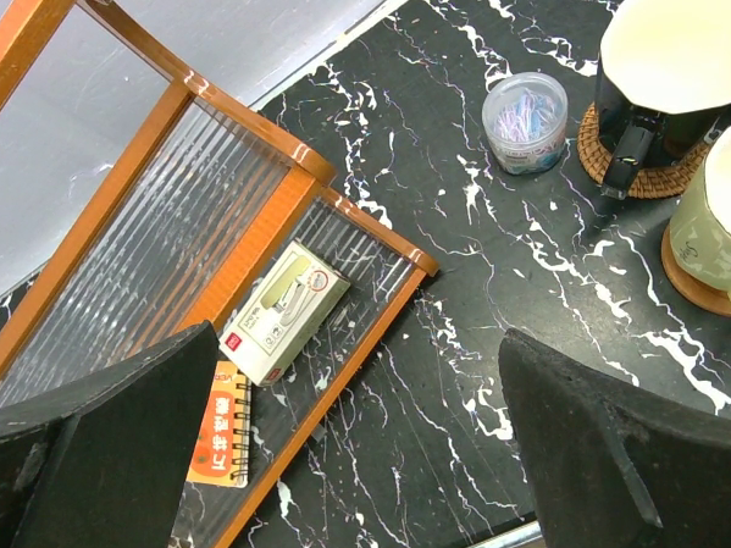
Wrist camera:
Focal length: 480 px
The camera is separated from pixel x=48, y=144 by 47 cm.
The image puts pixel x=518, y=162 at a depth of 37 cm.
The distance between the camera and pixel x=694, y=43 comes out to 26 cm.
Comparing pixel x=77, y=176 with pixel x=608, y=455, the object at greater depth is pixel x=77, y=176.
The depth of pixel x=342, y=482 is 38 cm.
